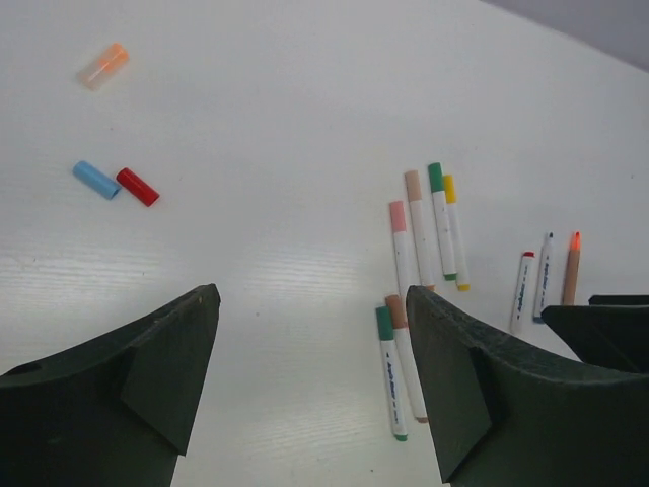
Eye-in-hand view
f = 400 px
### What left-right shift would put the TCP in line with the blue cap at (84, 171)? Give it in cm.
16.3 centimeters left

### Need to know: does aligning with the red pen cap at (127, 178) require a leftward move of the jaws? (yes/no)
yes

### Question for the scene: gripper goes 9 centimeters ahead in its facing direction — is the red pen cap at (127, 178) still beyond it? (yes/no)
yes

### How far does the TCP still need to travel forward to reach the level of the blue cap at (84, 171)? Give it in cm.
13.3 centimeters

